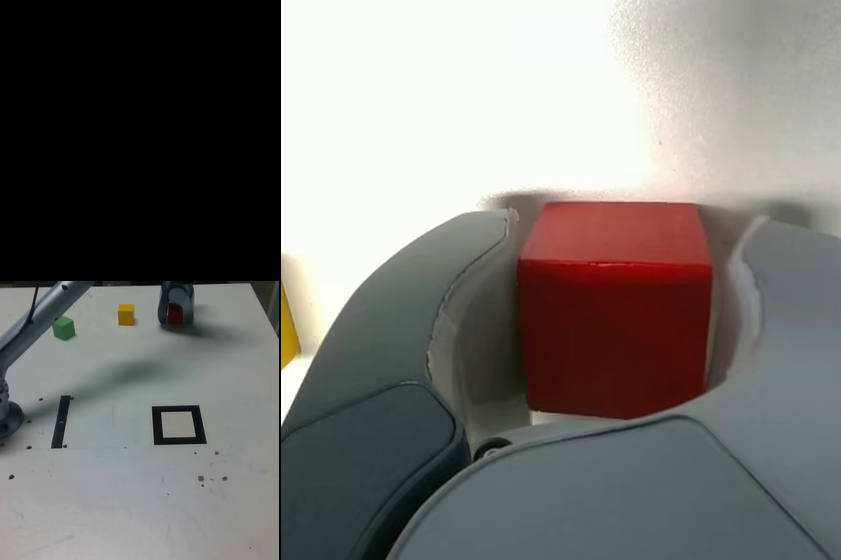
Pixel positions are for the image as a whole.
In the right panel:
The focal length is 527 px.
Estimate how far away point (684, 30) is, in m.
0.123
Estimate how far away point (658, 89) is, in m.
0.130
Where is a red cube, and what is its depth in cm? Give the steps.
Position in the image: (615, 306)
Edge pixels: (518, 310), (711, 310)
Apparent size = 711 - 518 = 193 px
Physical size ≈ 4.0 cm
Distance = focal length * physical size / apparent size = 527 * 4.0 / 193 = 10.9 cm
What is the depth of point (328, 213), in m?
0.165
